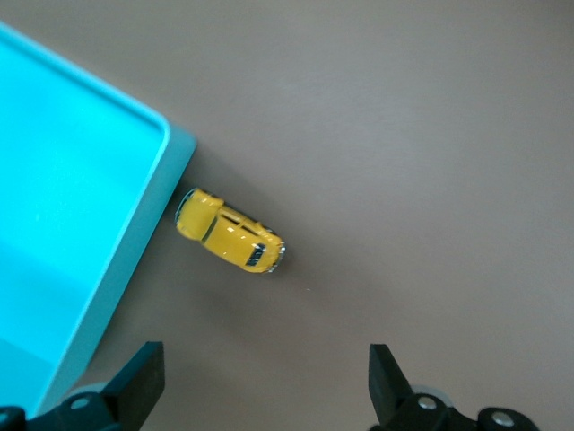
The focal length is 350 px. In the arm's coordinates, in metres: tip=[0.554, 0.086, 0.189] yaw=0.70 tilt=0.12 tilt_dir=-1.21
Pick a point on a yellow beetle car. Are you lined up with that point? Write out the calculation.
Yellow beetle car: at (234, 237)
Where the gripper would land: (287, 242)
Gap right in the picture ≈ -0.047 m
Gap up in the picture ≈ 0.014 m
Picture right, in the arm's axes = (cos(yaw), sin(yaw)) = (cos(0.70), sin(0.70)) = (0.765, 0.644)
Picture up, in the arm's axes = (-sin(yaw), cos(yaw)) = (-0.644, 0.765)
Move = gap right × picture right + gap up × picture up = -0.047 × (0.765, 0.644) + 0.014 × (-0.644, 0.765) = (-0.045, -0.020) m
New position = tip + move = (0.554, 0.086) + (-0.045, -0.020) = (0.509, 0.066) m
Length of the move = √((-0.045)² + (-0.020)²) = 0.049 m
Lined up (within 0.02 m)? 0.049 ≥ 0.02, so no
